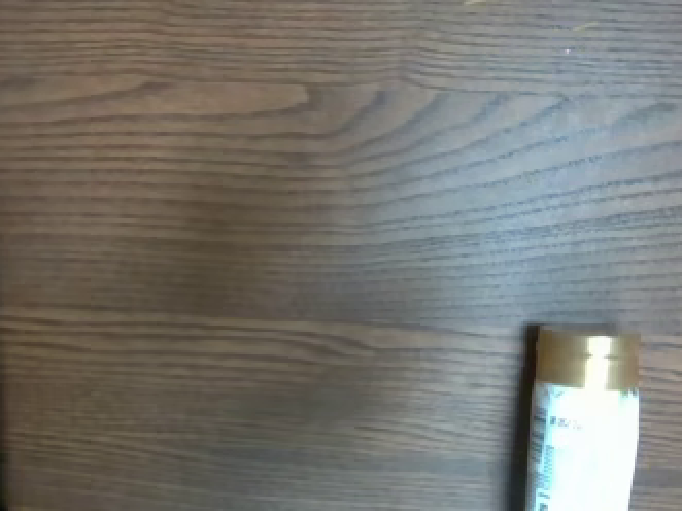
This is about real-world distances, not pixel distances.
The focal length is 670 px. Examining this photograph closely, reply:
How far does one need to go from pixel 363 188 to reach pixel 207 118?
0.301ft

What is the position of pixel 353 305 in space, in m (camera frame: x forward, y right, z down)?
(0.361, 0.007, 0.028)

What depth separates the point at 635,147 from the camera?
0.350 meters

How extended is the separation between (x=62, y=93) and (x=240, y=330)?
0.160 meters

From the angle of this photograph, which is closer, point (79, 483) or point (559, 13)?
point (559, 13)

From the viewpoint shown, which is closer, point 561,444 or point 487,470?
point 561,444

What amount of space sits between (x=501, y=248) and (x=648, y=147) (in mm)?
92

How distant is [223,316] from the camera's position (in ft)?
1.202

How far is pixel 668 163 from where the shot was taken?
349 millimetres

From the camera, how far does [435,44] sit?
1.167 feet

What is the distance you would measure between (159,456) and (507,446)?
0.193 meters

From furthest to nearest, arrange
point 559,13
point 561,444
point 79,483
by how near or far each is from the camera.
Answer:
1. point 79,483
2. point 559,13
3. point 561,444

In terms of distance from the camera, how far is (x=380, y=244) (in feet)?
1.181

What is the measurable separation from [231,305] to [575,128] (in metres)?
0.206

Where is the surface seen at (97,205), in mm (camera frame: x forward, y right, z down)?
(370, -132, -27)

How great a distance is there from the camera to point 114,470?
37.3cm

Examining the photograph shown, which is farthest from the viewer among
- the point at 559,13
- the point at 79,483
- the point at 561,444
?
the point at 79,483

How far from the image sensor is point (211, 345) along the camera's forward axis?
36.7 cm

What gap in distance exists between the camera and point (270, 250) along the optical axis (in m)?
0.364

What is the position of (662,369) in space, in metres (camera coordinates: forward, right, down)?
(0.351, 0.172, 0.061)

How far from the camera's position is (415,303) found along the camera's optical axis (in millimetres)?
359

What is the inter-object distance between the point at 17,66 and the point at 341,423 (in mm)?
261
